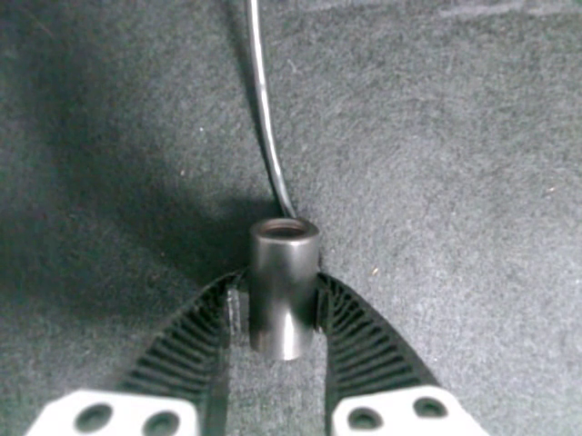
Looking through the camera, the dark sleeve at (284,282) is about 0.105 m away.
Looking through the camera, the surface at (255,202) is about 0.125 m away.
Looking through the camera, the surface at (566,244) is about 0.130 m away.
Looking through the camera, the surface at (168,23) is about 0.118 m away.
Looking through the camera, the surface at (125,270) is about 0.127 m away.
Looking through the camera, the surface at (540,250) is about 0.130 m away.
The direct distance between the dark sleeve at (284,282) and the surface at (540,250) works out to 0.084 m.
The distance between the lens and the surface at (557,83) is 0.124 m.
